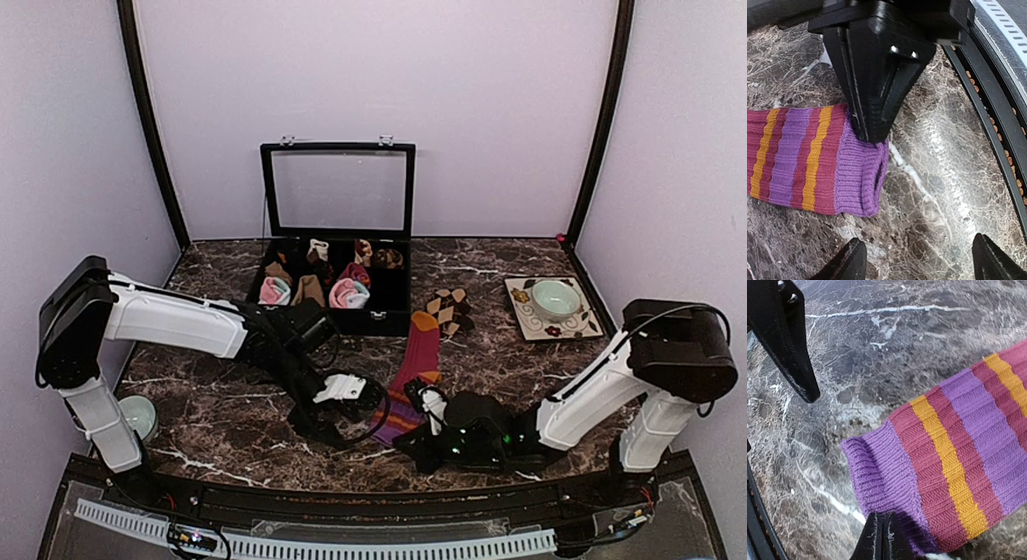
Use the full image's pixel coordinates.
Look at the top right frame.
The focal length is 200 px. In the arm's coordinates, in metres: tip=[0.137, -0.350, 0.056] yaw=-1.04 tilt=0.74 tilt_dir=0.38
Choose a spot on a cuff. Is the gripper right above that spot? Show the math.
Cuff: pixel (859, 175)
Where the gripper would land: (911, 234)
Offset right in the image ≈ -0.037 m
Offset up in the image ≈ 0.043 m
Image right, in the arm's axes = (cos(yaw), sin(yaw)) = (cos(-1.04), sin(-1.04)) = (0.506, -0.862)
Image up, in the arm's axes = (-sin(yaw), cos(yaw)) = (0.862, 0.506)
Move = offset right × image right + offset up × image up = -0.037 × (0.506, -0.862) + 0.043 × (0.862, 0.506) = (0.018, 0.054) m
New position = tip + move = (0.137, -0.350) + (0.018, 0.054) = (0.155, -0.296) m
Distance to move = √(0.018² + 0.054²) = 0.057 m
Lined up (within 0.02 m)? 0.057 ≥ 0.02, so no
